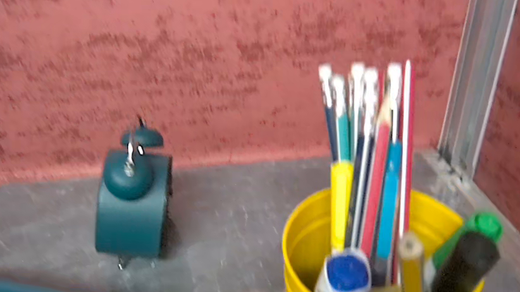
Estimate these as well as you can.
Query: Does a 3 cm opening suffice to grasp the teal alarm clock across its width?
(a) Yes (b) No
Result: b
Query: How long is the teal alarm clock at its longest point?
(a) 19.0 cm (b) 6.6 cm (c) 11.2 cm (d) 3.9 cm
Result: c
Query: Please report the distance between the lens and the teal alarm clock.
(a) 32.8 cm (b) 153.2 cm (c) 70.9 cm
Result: a
